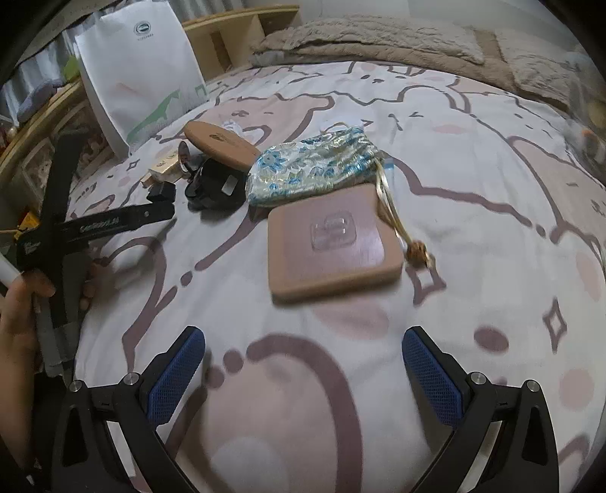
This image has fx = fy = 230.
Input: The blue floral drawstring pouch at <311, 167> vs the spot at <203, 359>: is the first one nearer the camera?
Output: no
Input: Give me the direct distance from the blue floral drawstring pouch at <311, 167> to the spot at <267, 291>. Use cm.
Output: Best guess: 10.2cm.
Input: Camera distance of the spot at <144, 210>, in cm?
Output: Approximately 16.1cm.
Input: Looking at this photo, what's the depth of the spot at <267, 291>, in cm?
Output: The camera is 13.7cm from the spot at <267, 291>.
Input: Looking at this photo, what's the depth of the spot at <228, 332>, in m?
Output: The depth is 0.125m.
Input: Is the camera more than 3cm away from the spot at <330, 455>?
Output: yes
